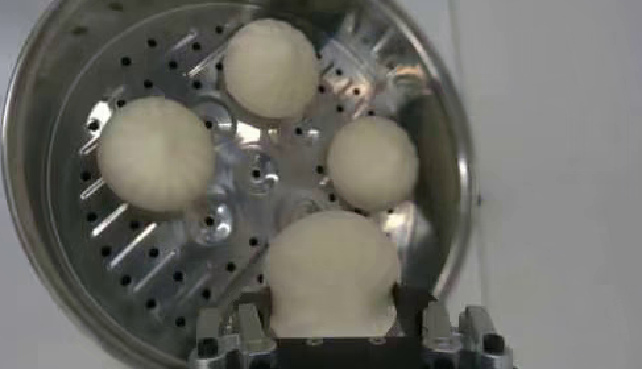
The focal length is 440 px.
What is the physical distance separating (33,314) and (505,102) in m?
0.587

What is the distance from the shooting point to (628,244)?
573 millimetres

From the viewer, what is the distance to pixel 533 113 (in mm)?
573

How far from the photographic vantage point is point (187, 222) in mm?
308

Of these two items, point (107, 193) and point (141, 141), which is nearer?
point (141, 141)

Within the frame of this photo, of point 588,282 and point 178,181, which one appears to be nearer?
point 178,181

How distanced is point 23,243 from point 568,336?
56.9 cm

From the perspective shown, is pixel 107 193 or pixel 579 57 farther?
pixel 579 57

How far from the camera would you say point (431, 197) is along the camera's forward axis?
1.140 feet

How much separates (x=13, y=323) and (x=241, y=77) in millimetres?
301

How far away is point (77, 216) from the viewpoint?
0.916ft

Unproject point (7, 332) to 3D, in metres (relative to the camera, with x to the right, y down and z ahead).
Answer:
(-0.278, 0.131, 0.373)

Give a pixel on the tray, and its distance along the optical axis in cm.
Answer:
(156, 264), 29.3 cm

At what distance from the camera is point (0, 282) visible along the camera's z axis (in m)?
0.381

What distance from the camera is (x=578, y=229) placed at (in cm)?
55.9

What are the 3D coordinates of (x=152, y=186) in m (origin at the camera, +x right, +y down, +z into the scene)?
(-0.106, 0.001, 0.272)

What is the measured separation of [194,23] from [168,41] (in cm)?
2.7

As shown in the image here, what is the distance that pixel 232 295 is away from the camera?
308 mm
